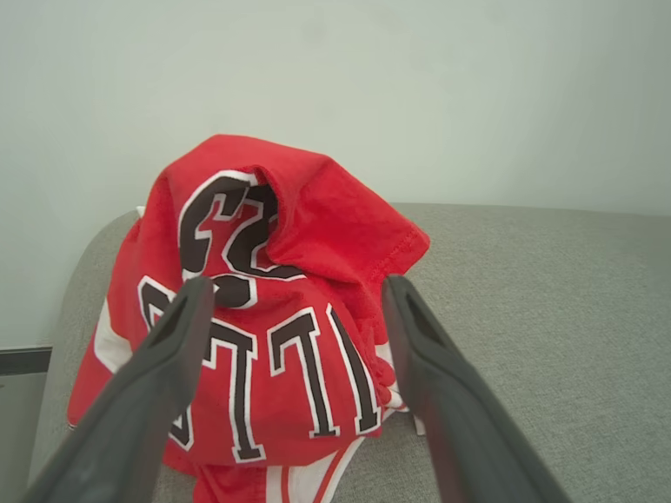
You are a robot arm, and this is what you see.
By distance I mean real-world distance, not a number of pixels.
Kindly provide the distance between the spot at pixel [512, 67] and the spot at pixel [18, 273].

63.2 cm.

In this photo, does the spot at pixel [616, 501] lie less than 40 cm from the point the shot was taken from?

Yes.

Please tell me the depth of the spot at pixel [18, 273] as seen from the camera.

50.5 cm.

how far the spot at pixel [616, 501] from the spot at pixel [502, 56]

43.6 cm.

